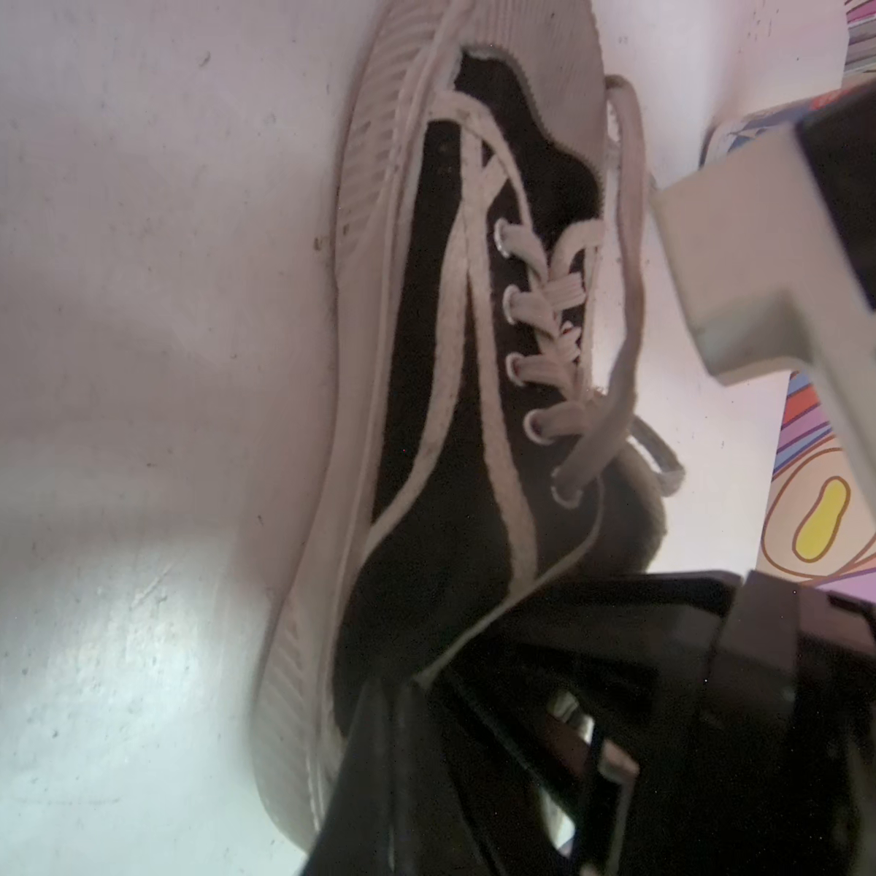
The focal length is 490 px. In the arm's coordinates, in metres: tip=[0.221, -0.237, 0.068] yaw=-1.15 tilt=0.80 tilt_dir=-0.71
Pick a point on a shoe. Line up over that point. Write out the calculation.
Shoe: at (439, 425)
Spot straight below the gripper: (249, 605)
Error right in the image ≈ 0.028 m
Error up in the image ≈ 0.049 m
Image right, in the arm's axes = (cos(yaw), sin(yaw)) = (cos(-1.15), sin(-1.15)) = (0.408, -0.913)
Image up, in the arm's axes = (-sin(yaw), cos(yaw)) = (0.913, 0.408)
Move = error right * image right + error up * image up = 0.028 * (0.408, -0.913) + 0.049 * (0.913, 0.408) = (0.056, -0.006) m
New position = tip + move = (0.221, -0.237) + (0.056, -0.006) = (0.277, -0.243) m
Length of the move = sqrt(0.056^2 + (-0.006)^2) = 0.056 m
Lined up before moving (within 0.02 m)? 0.056 >= 0.02, so no
